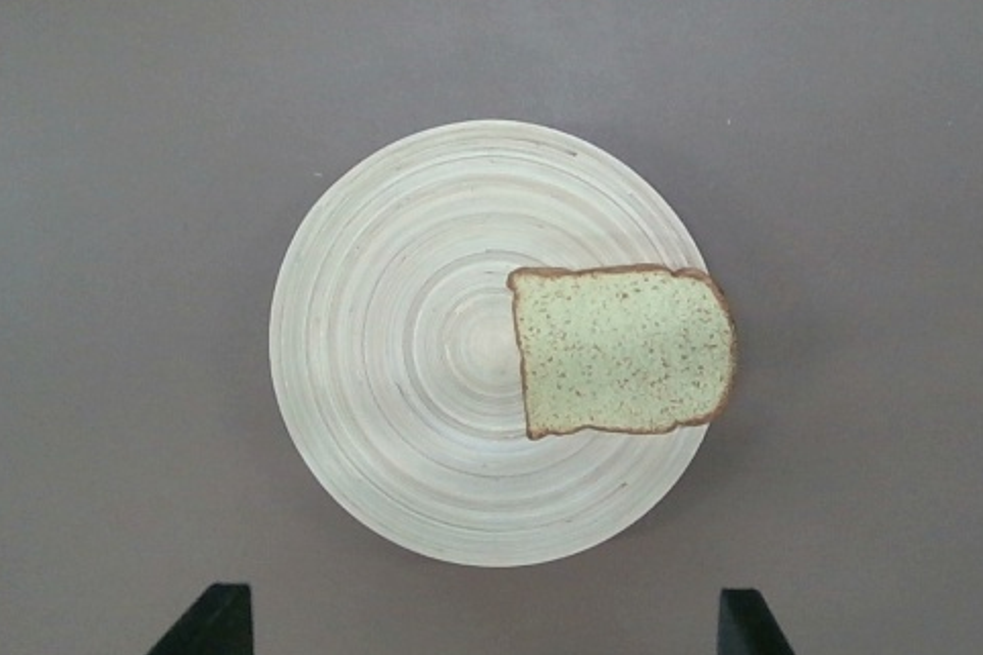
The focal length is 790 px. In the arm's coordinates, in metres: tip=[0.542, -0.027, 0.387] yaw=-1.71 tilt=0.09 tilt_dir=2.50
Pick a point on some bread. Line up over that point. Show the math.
Bread: at (625, 345)
Where the gripper would land: (548, 307)
Offset right in the image ≈ 0.050 m
Offset up in the image ≈ -0.023 m
Image right, in the arm's axes = (cos(yaw), sin(yaw)) = (cos(-1.71), sin(-1.71)) = (-0.139, -0.990)
Image up, in the arm's axes = (-sin(yaw), cos(yaw)) = (0.990, -0.139)
Move = offset right · image right + offset up · image up = 0.050 · (-0.139, -0.990) + (-0.023) · (0.990, -0.139) = (-0.030, -0.046) m
New position = tip + move = (0.542, -0.027) + (-0.030, -0.046) = (0.512, -0.073) m
Length of the move = √((-0.030)² + (-0.046)²) = 0.055 m
Lined up before moving (within 0.02 m)? 0.055 ≥ 0.02, so no
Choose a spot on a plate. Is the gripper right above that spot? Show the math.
Plate: at (394, 351)
Where the gripper would land: (548, 307)
Offset right in the image ≈ -0.106 m
Offset up in the image ≈ -0.034 m
Image right, in the arm's axes = (cos(yaw), sin(yaw)) = (cos(-1.71), sin(-1.71)) = (-0.139, -0.990)
Image up, in the arm's axes = (-sin(yaw), cos(yaw)) = (0.990, -0.139)
Move = offset right · image right + offset up · image up = -0.106 · (-0.139, -0.990) + (-0.034) · (0.990, -0.139) = (-0.019, 0.110) m
New position = tip + move = (0.542, -0.027) + (-0.019, 0.110) = (0.523, 0.083) m
Length of the move = √((-0.019)² + 0.110²) = 0.112 m
Lined up (within 0.02 m)? 0.112 ≥ 0.02, so no
